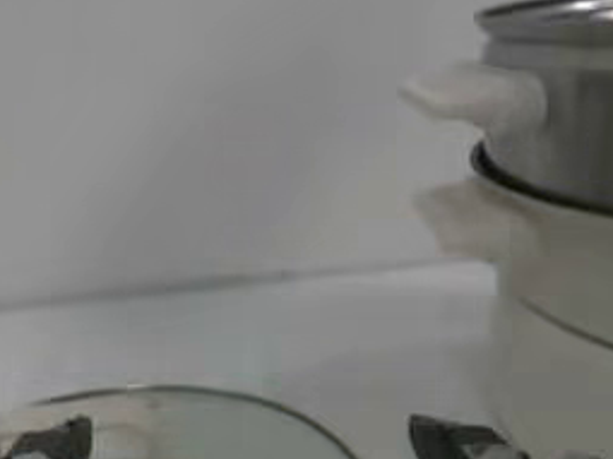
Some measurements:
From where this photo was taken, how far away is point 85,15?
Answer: That's 60.7 cm.
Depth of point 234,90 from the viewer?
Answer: It's 63.9 cm away.
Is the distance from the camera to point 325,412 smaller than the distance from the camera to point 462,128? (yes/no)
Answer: Yes
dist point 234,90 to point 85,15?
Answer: Roughly 13.1 cm.
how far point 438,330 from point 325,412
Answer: ~13.1 cm
